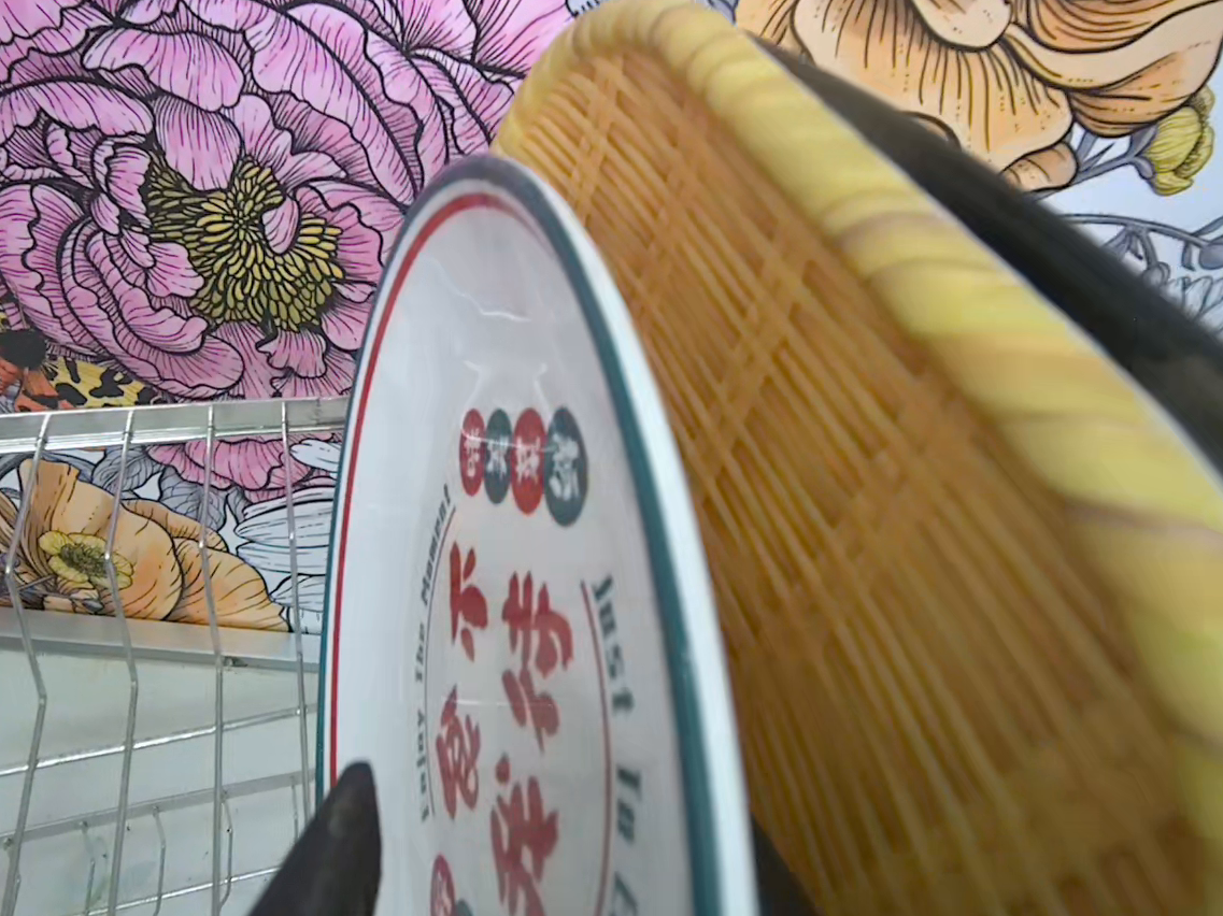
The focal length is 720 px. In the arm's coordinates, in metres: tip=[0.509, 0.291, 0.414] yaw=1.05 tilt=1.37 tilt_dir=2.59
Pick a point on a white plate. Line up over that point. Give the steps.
White plate: pixel (523, 596)
Spot straight below the gripper: (534, 789)
Offset right in the picture ≈ -0.001 m
Offset up in the picture ≈ 0.033 m
Picture right, in the arm's axes = (cos(yaw), sin(yaw)) = (cos(1.05), sin(1.05)) = (0.498, 0.867)
Picture up, in the arm's axes = (-sin(yaw), cos(yaw)) = (-0.867, 0.498)
Move = offset right · picture right + offset up · picture up = -0.001 · (0.498, 0.867) + 0.033 · (-0.867, 0.498) = (-0.029, 0.016) m
New position = tip + move = (0.509, 0.291) + (-0.029, 0.016) = (0.480, 0.307) m
Distance to move = √((-0.029)² + 0.016²) = 0.033 m
Lined up already (within 0.02 m)? 0.033 ≥ 0.02, so no
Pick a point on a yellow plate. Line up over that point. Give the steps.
Yellow plate: pixel (912, 485)
Spot straight below the gripper: (534, 789)
Offset right in the picture ≈ 0.035 m
Offset up in the picture ≈ 0.015 m
Picture right, in the arm's axes = (cos(yaw), sin(yaw)) = (cos(1.05), sin(1.05)) = (0.498, 0.867)
Picture up, in the arm's axes = (-sin(yaw), cos(yaw)) = (-0.867, 0.498)
Move = offset right · picture right + offset up · picture up = 0.035 · (0.498, 0.867) + 0.015 · (-0.867, 0.498) = (0.004, 0.038) m
New position = tip + move = (0.509, 0.291) + (0.004, 0.038) = (0.513, 0.329) m
Distance to move = √(0.004² + 0.038²) = 0.038 m
Lined up already (within 0.02 m)? 0.038 ≥ 0.02, so no
